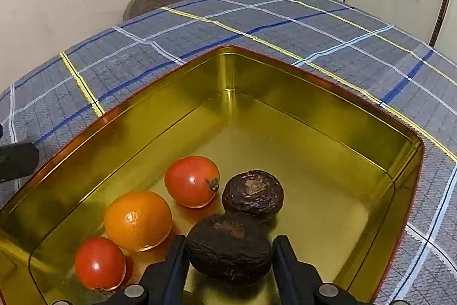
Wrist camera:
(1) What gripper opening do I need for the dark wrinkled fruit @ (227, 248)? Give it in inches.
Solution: 1.4 inches
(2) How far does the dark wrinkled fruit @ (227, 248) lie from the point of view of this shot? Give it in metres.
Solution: 0.100 metres
